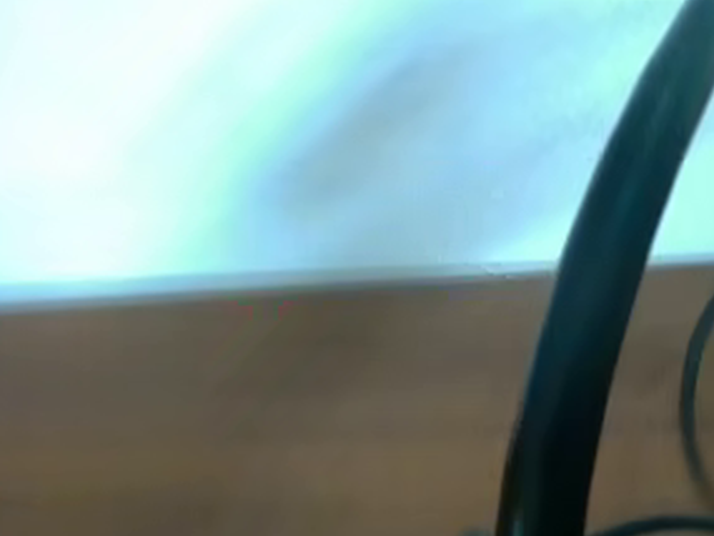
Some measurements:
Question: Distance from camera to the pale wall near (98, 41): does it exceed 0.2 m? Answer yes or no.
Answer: Yes.

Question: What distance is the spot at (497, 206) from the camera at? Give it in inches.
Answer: About 18.5 in.

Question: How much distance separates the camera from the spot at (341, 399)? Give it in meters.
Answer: Approximately 0.538 m.

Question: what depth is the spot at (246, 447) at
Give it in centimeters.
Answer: 55.1 cm.

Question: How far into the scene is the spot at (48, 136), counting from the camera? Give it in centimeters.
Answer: About 49.3 cm from the camera.

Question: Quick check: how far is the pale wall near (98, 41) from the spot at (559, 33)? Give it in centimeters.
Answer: 21.7 cm or so.

